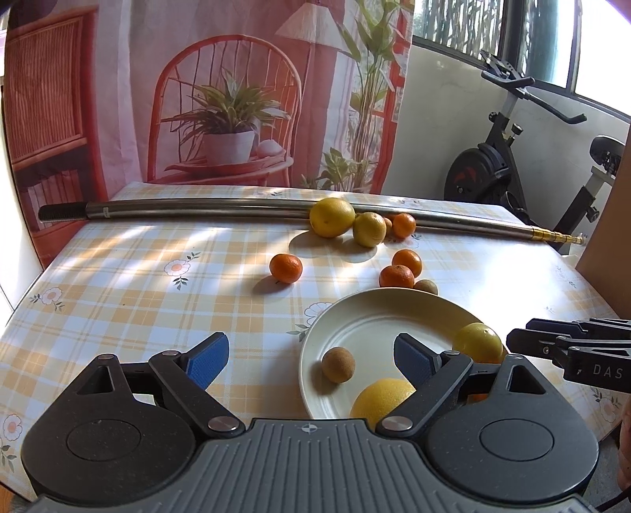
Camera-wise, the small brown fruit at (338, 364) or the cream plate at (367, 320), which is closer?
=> The small brown fruit, by the look of it.
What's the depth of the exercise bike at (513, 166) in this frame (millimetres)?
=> About 955 mm from the camera.
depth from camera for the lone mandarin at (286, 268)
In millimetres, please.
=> About 294 mm.
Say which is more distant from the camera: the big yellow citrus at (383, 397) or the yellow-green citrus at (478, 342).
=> That would be the yellow-green citrus.
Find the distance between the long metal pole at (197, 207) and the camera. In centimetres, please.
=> About 39.6 cm from the camera.
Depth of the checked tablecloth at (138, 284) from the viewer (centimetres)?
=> Around 27.9 cm.
